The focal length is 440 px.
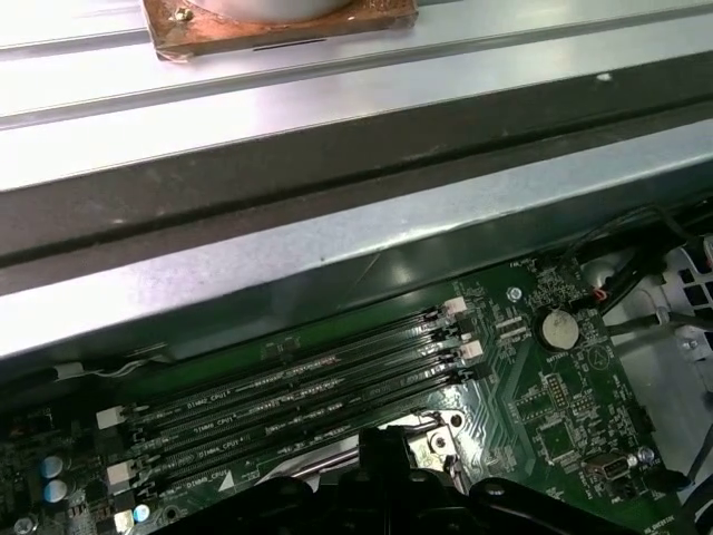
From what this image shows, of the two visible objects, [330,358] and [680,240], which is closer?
[330,358]

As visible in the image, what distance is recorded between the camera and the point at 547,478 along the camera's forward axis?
0.207m

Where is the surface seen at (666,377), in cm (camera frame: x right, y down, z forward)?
(17.6, 5.9, 24.7)

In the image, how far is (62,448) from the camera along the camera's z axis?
0.176 metres

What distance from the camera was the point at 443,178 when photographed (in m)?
0.062

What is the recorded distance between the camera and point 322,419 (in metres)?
0.194

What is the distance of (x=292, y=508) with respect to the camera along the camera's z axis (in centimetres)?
9.8

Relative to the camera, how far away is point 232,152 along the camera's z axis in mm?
56

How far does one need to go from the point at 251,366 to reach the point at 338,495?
0.337 ft

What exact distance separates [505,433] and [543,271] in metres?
0.085

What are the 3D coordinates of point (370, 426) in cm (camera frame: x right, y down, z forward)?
(0.7, 6.8, 19.8)

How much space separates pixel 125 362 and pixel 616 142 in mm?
169

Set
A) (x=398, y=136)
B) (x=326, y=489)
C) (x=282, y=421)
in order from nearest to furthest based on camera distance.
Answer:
(x=398, y=136) → (x=326, y=489) → (x=282, y=421)

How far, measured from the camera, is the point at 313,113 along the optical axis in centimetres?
25.1

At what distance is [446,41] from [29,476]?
12.37 inches

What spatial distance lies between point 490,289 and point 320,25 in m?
0.182

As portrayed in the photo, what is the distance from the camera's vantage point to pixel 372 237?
59mm

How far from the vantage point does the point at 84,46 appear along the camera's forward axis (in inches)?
9.43

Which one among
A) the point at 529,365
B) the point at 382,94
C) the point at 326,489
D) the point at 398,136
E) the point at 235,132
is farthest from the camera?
the point at 382,94

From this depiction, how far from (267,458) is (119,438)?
0.193ft

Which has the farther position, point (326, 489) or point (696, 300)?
point (696, 300)

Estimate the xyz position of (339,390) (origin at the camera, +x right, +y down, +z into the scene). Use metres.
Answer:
(-0.007, 0.053, 0.198)

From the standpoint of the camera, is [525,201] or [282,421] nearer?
[525,201]
